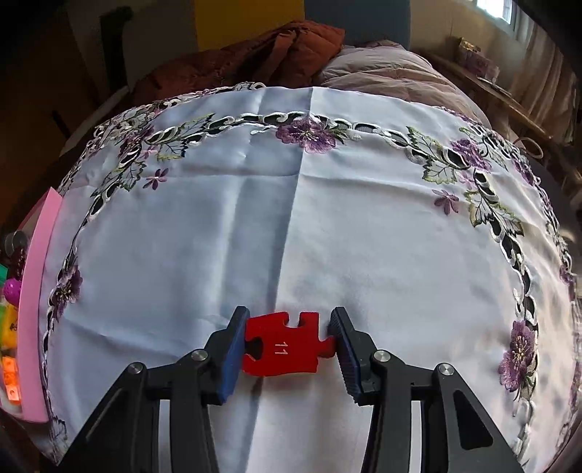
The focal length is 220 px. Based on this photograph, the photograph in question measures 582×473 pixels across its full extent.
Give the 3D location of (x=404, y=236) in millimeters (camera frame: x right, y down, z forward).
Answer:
(81, -13, 143)

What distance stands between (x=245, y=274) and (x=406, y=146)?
7.85 inches

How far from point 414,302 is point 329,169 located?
0.394ft

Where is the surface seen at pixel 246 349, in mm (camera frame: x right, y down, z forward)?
(-21, 47, 103)

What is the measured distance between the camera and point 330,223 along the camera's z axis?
5.82 inches

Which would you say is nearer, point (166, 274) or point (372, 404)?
point (372, 404)

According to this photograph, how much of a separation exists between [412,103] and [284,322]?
34.2 centimetres

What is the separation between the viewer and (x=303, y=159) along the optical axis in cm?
17.7

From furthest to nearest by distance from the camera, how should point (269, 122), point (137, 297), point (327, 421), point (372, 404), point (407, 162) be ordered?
point (269, 122), point (407, 162), point (137, 297), point (327, 421), point (372, 404)

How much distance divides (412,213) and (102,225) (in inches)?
10.66

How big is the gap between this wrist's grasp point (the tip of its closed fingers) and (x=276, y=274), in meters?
0.027

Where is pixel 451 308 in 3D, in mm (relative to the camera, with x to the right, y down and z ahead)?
(107, 36, 117)

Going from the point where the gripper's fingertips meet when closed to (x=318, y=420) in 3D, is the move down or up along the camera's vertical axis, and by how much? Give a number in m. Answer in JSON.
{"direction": "down", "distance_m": 0.050}

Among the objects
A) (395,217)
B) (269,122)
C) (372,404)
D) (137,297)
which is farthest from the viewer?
(269,122)

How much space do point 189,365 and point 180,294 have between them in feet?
0.229

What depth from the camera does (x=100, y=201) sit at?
0.556 feet

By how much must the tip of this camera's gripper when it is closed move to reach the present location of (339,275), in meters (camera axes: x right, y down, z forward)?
(0.029, -0.024, 0.002)

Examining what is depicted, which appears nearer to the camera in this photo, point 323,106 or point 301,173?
point 301,173

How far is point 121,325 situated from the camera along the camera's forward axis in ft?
0.379

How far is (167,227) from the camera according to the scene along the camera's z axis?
0.150 metres

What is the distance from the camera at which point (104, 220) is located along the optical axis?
157 millimetres

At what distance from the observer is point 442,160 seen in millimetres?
180

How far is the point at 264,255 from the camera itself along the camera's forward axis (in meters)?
0.138

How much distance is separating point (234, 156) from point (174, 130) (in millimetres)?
116

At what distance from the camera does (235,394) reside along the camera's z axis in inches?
3.96

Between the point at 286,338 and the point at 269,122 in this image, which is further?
the point at 269,122

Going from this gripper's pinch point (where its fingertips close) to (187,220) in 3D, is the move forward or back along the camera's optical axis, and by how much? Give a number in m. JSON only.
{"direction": "forward", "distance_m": 0.023}
